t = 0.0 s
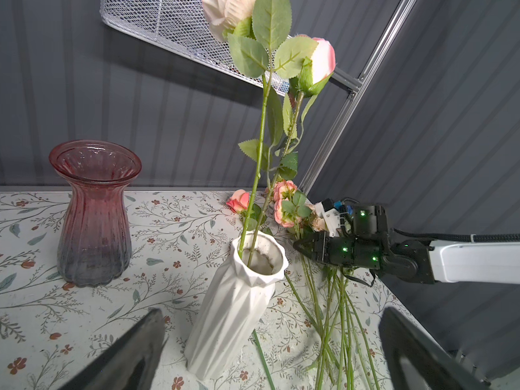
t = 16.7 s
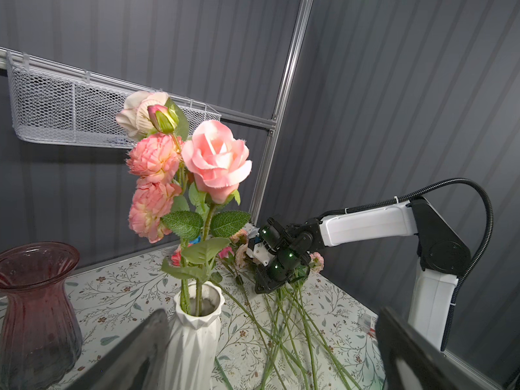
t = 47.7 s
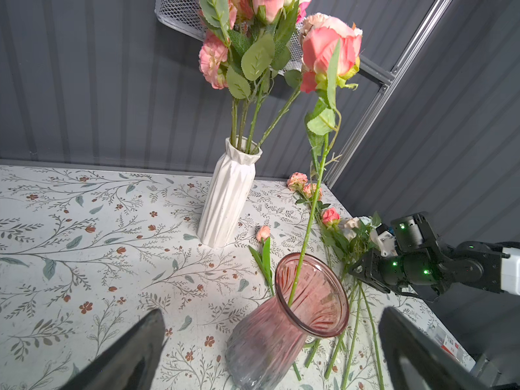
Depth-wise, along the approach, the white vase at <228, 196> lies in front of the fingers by 323 mm.
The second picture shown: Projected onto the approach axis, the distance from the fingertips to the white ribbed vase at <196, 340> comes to 124 mm.
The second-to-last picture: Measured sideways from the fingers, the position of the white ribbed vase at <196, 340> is 102 mm to the left.
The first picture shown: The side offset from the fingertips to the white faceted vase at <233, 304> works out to 42 mm to the left.
